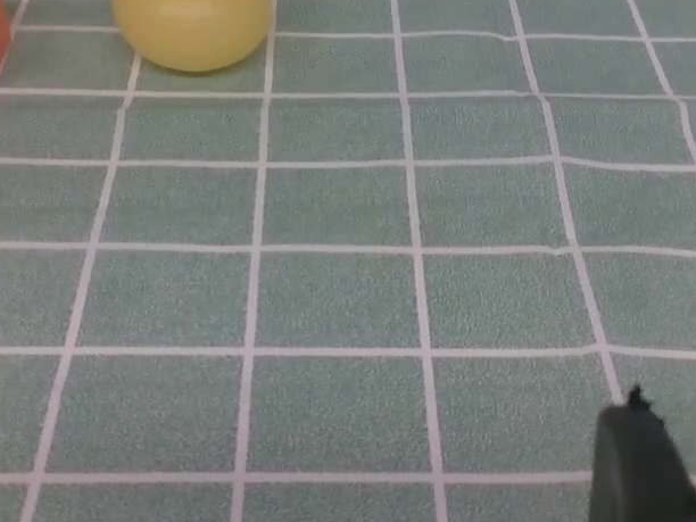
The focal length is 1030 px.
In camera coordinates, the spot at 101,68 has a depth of 15 inches.
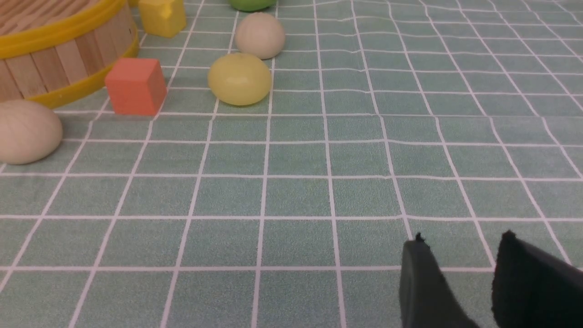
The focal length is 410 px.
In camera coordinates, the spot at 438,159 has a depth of 13 inches.
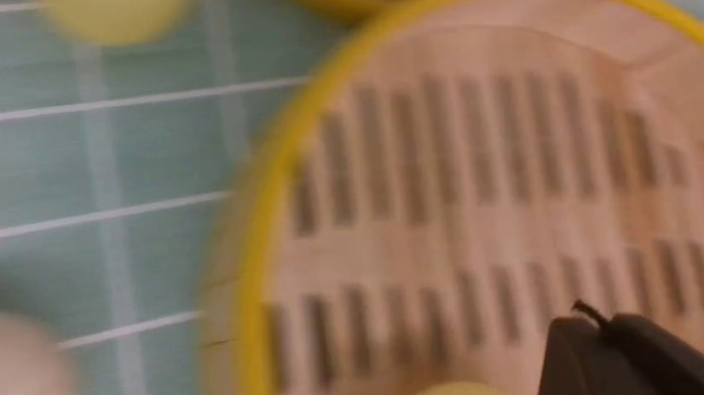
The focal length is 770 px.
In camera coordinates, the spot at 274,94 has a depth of 11 inches.
